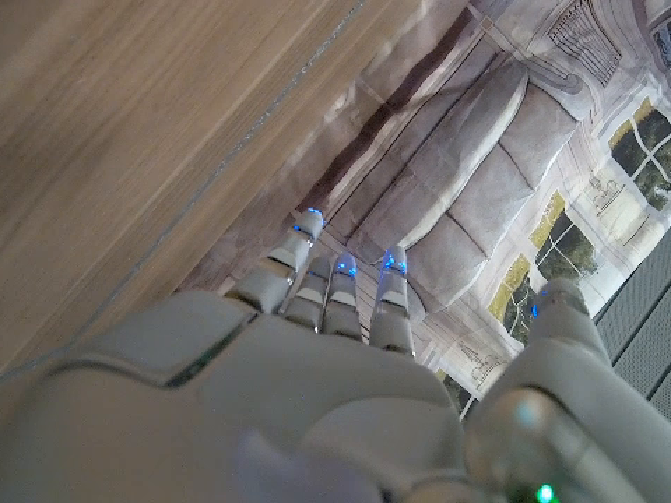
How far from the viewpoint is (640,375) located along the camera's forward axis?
114.8 centimetres

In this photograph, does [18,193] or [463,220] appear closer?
[18,193]

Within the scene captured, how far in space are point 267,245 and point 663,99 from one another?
1.060m

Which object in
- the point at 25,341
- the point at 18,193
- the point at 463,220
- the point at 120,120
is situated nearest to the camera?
the point at 18,193

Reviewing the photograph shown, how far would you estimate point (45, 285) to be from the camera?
28.1 centimetres

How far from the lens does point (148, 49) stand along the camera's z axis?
0.193 metres

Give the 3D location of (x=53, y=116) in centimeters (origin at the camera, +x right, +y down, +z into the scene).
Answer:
(-13.8, -6.2, 17.8)

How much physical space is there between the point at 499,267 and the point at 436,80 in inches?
15.90

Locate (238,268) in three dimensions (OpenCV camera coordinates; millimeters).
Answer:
(-196, 35, 678)

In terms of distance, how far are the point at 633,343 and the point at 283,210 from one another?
1653 mm

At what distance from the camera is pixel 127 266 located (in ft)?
1.267

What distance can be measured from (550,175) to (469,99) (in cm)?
25.8

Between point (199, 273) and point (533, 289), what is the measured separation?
79.0 cm

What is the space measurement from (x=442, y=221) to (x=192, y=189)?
45.3cm

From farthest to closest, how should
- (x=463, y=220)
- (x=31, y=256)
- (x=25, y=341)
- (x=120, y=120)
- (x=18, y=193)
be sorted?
(x=463, y=220) > (x=25, y=341) > (x=31, y=256) > (x=120, y=120) > (x=18, y=193)

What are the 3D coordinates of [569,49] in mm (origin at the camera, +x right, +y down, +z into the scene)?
(551, -440, 675)

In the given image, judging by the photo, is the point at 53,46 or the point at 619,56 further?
the point at 619,56

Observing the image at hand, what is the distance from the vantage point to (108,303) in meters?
0.421

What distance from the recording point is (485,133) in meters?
0.626

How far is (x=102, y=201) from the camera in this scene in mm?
260

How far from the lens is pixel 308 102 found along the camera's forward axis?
1.666 ft

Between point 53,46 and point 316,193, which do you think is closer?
point 53,46

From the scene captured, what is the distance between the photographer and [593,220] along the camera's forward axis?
0.732 m
